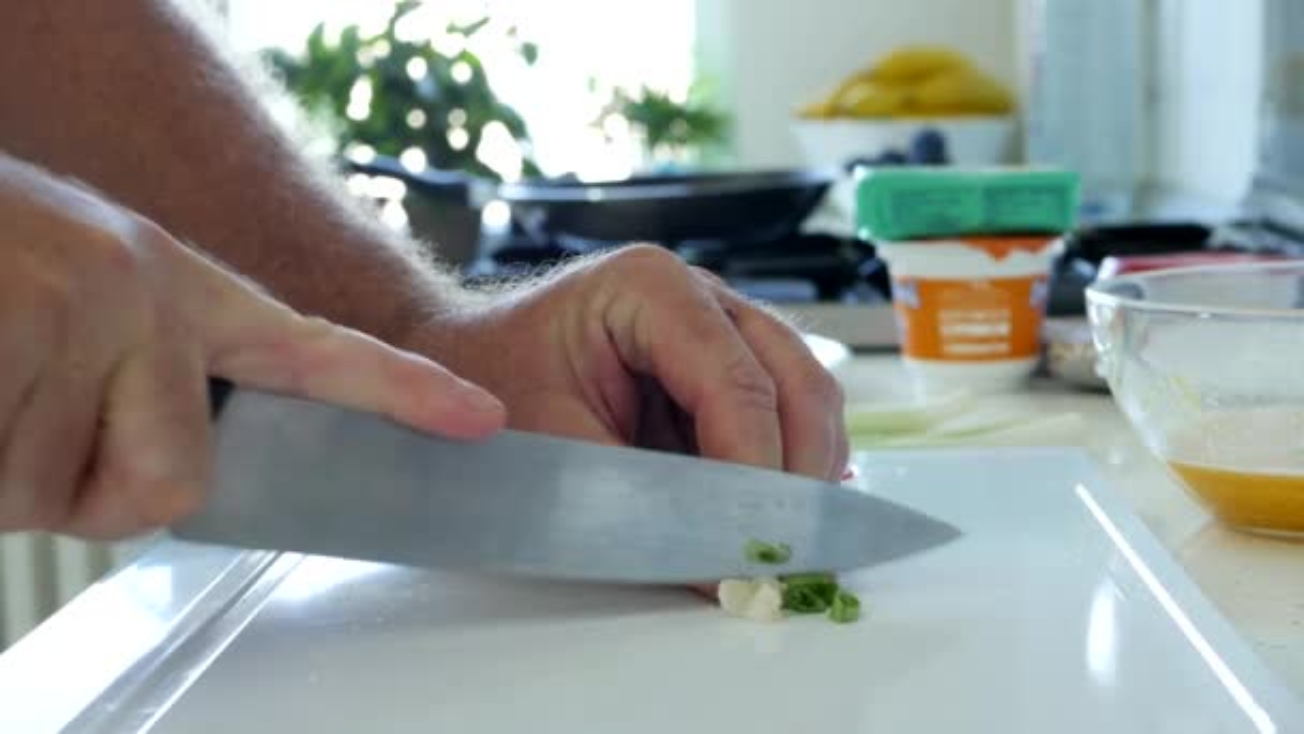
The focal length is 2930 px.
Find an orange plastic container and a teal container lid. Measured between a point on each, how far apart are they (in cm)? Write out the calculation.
Orange plastic container: pixel (970, 307), depth ≈ 157.8 cm
Teal container lid: pixel (964, 202), depth ≈ 158.9 cm
Offset across the image ≈ 5.7 cm
Depth offset = 158.9 - 157.8 = 1.1 cm
Total distance = sqrt(offset across the image^2 + depth offset^2) = sqrt(5.7^2 + 1.1^2) = 5.8 cm
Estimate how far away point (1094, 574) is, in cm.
119.6
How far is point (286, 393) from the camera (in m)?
1.089
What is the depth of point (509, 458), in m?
1.158
